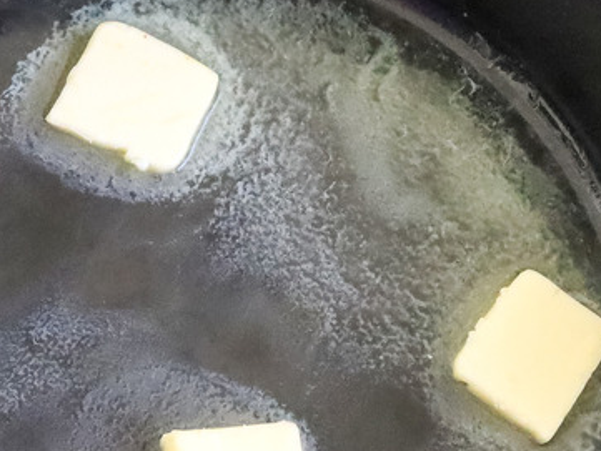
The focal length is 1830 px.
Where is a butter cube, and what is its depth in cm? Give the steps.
Position in the image: (533, 353)
Edges: (508, 418), (560, 288)
Span in the image = √((560 − 508)² + (418 − 288)²) = 140 px
Physical span ≈ 3.3 cm
Depth = focal length × physical span ÷ span in the image = 1830 × 3.3 ÷ 140 = 43.1 cm
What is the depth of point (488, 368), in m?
0.430
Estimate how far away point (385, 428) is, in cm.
43.0
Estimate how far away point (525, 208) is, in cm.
45.4
